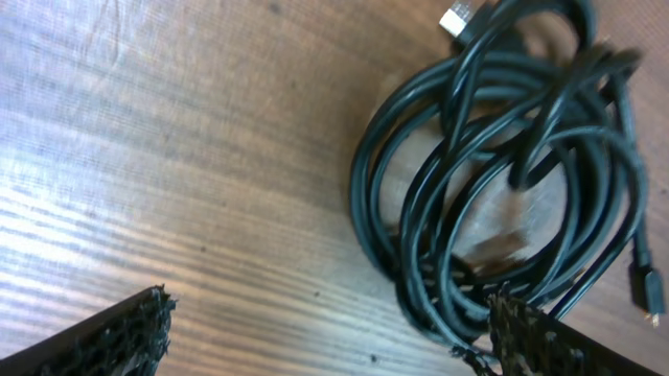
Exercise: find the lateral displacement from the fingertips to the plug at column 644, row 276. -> Right by 145 mm.
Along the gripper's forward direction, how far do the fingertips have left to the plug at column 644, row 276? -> 53 mm.
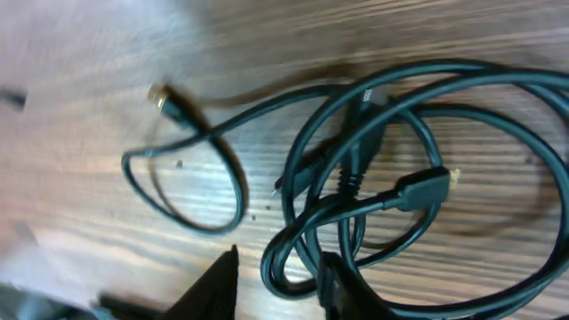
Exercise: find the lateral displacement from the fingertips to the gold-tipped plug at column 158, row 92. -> Left by 80 mm.
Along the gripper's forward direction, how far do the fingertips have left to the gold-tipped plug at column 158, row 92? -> 113 mm.
